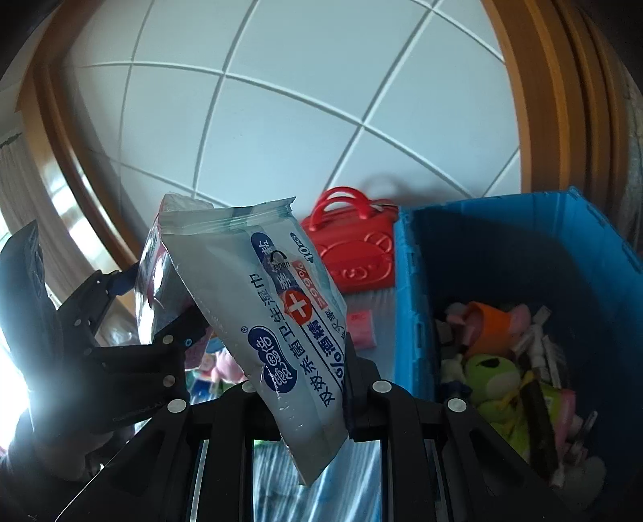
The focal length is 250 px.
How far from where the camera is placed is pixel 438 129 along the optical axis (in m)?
0.51

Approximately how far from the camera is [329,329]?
0.327 feet

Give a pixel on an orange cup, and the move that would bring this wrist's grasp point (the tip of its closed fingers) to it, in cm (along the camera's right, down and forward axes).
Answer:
[490, 325], offset (29.5, 5.0, 22.3)

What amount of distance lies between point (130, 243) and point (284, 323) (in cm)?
112.4

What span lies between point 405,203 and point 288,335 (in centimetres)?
68.4

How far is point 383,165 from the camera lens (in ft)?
2.02

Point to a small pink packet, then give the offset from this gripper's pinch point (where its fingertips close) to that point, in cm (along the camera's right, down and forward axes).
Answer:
(362, 327), offset (10.1, 8.5, 44.5)

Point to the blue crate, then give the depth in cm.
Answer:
(406, 321), 24.6 cm

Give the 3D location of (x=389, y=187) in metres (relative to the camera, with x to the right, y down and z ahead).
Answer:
(0.199, -0.247, 0.654)

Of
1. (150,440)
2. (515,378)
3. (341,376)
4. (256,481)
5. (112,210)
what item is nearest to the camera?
(150,440)

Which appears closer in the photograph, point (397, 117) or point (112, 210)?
point (397, 117)

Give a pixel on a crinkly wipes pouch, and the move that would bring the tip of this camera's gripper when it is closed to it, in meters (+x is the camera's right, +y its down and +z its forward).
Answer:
[277, 317], offset (-0.015, -0.022, -0.042)

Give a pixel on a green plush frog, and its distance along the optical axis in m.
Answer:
(492,382), 0.299 m

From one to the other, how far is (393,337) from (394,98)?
0.59m

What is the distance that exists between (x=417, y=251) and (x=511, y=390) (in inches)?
11.01

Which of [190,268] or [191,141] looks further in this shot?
[191,141]

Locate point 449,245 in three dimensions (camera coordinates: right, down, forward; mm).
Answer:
(248, -58, 430)

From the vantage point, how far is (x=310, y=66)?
46.6 cm

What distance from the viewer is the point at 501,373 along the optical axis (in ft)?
1.00

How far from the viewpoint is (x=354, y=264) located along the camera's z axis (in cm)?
64.5

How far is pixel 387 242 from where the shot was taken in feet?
1.91

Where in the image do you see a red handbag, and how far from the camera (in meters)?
(354, 249), 0.615 meters

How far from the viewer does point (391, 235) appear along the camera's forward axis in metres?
0.57
